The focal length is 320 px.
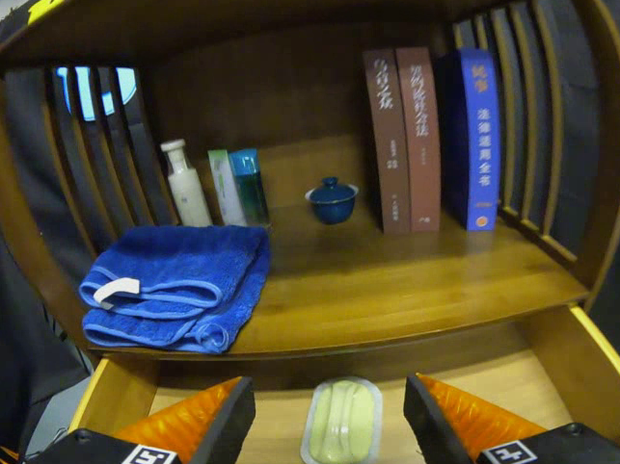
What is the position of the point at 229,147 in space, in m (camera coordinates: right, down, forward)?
(-0.139, -0.169, 0.517)

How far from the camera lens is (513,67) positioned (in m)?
0.297

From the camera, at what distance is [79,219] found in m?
0.288

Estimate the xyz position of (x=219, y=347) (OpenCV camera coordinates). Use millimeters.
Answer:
(-75, 105, 232)

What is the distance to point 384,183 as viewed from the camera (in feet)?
1.220

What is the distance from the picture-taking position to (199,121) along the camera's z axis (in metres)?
0.494

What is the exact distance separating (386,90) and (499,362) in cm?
38.5

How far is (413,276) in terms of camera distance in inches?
12.08

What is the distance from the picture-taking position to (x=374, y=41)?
422 mm

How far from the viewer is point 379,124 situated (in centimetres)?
33.7

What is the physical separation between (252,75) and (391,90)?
0.261 m

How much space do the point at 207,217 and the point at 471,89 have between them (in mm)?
408

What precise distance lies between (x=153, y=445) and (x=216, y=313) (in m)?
0.191

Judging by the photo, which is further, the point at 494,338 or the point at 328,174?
the point at 328,174

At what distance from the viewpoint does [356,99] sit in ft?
1.553

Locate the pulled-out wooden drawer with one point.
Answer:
(598, 360)

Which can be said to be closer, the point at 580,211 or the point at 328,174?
the point at 328,174

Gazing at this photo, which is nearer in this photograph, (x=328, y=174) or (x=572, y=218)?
(x=328, y=174)
